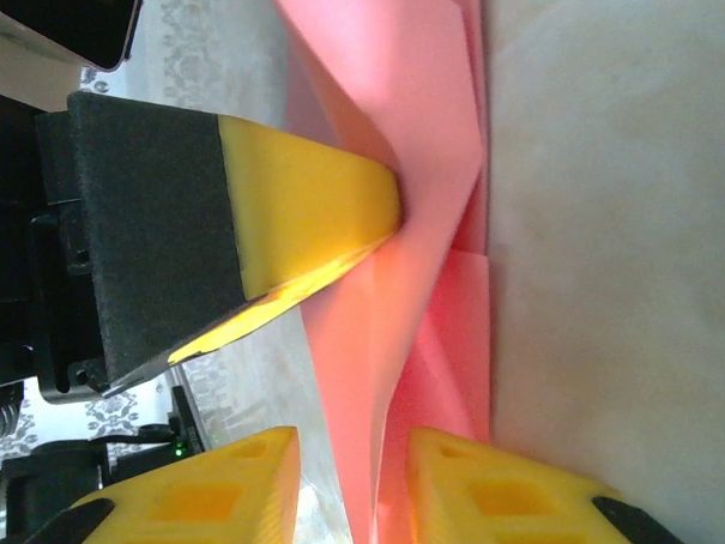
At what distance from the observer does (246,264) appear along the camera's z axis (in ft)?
0.286

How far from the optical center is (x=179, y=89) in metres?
0.340

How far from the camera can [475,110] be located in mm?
85

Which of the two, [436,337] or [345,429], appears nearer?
[436,337]

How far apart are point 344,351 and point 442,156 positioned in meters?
0.058

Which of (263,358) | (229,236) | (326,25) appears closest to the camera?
(229,236)

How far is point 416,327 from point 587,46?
0.196 feet

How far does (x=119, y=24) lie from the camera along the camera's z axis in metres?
0.134

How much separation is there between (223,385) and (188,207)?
241mm

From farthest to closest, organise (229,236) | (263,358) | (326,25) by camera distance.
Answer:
(263,358) > (326,25) > (229,236)

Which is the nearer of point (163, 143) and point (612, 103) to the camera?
point (612, 103)

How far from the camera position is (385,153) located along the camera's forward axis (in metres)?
0.110

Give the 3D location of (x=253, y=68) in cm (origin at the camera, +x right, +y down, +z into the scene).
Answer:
(-4.4, -8.3, 19.0)

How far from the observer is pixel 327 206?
3.73 inches

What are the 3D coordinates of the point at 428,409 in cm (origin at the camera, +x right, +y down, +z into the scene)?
(1.5, 3.0, 10.5)

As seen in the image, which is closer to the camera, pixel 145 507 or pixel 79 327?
pixel 145 507

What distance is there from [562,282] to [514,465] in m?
0.030

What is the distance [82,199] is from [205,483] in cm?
6.0

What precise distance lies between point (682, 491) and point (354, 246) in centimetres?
6.6

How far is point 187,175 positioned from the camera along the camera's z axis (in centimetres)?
8.8

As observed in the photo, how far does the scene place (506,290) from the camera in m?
0.084

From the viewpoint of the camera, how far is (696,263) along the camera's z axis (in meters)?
0.057

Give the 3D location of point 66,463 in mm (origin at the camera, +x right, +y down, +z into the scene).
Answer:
(-229, 148, 358)
